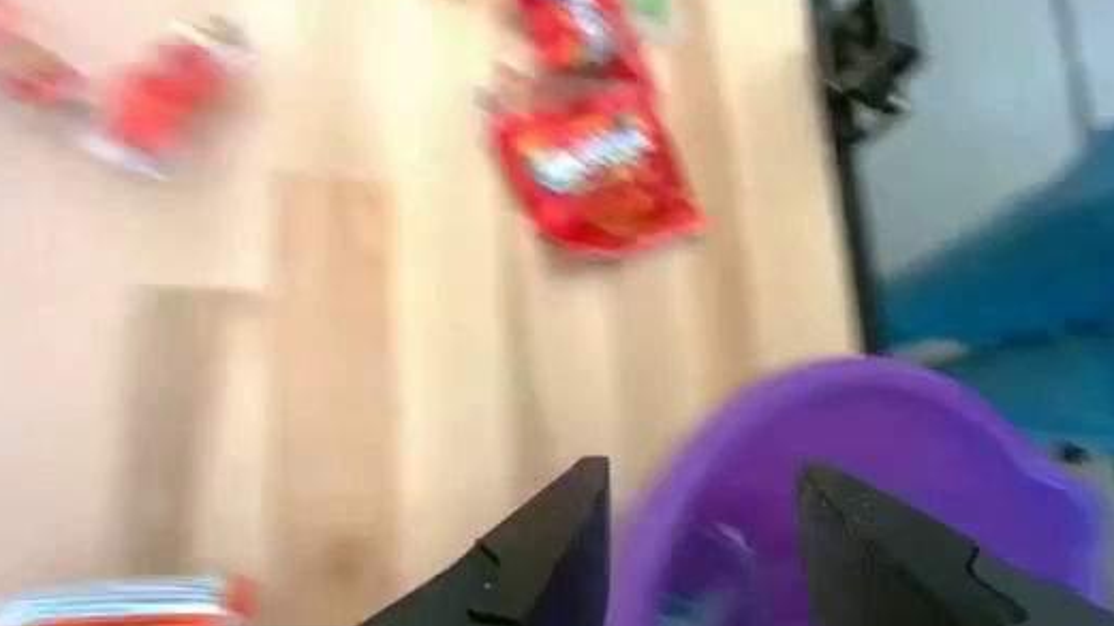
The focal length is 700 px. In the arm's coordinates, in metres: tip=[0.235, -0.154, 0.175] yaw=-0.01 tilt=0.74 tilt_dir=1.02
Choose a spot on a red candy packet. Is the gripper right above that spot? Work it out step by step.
Red candy packet: pixel (586, 154)
Where the gripper would land: (471, 528)
Gap right in the picture ≈ 0.036 m
Gap up in the picture ≈ 0.161 m
Picture right, in the arm's axes = (cos(yaw), sin(yaw)) = (cos(-0.01), sin(-0.01)) = (1.000, -0.010)
Picture up, in the arm's axes = (-sin(yaw), cos(yaw)) = (0.010, 1.000)
Move = gap right × picture right + gap up × picture up = 0.036 × (1.000, -0.010) + 0.161 × (0.010, 1.000) = (0.038, 0.161) m
Target = tip + move = (0.235, -0.154) + (0.038, 0.161) = (0.273, 0.007) m
Distance to move = √(0.038² + 0.161²) = 0.165 m
Lined up (within 0.02 m)? 0.165 ≥ 0.02, so no
